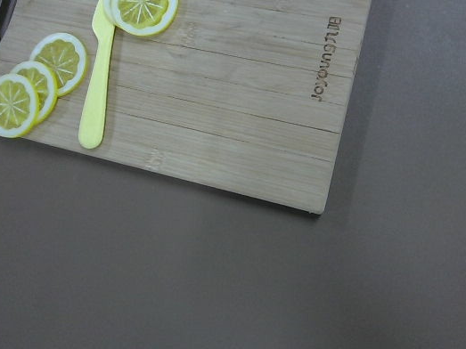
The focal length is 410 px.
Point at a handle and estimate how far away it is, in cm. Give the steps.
Position in the image: (91, 130)
Opposite edges: (89, 148), (101, 37)
Size in the image = √((101 − 89)² + (148 − 37)²) = 112 px
Actual size ≈ 9.8 cm
Distance = focal length × actual size / size in the image = 410 × 9.8 / 112 = 35.9 cm
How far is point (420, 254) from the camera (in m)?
0.31
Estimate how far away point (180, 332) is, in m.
0.34
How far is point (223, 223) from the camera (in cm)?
34.0
